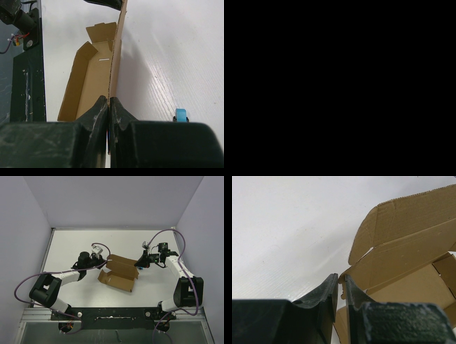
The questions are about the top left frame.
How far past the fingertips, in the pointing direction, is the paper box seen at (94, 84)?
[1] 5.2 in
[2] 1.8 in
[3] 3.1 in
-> 1
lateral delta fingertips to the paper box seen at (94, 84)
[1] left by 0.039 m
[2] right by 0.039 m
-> 1
